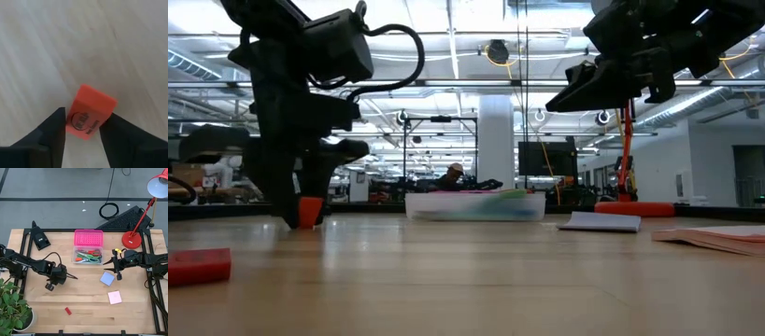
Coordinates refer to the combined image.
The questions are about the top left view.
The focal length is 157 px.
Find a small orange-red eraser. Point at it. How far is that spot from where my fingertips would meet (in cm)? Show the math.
Where the fingertips would meet: pixel (82, 115), depth ≈ 11.0 cm
Small orange-red eraser: pixel (88, 112), depth ≈ 8.9 cm
Forward = object depth − fingertip depth = 8.9 − 11.0 = -2.1 cm
Right of the fingertips ≈ 0.1 cm
Down from the fingertips ≈ -0.5 cm
Straight-line distance = √(forward² + right² + down²) = √((-2.1)² + 0.1² + (-0.5)²) = 2.2 cm
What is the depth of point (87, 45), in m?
0.107
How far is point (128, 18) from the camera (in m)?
0.103
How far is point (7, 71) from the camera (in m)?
0.114
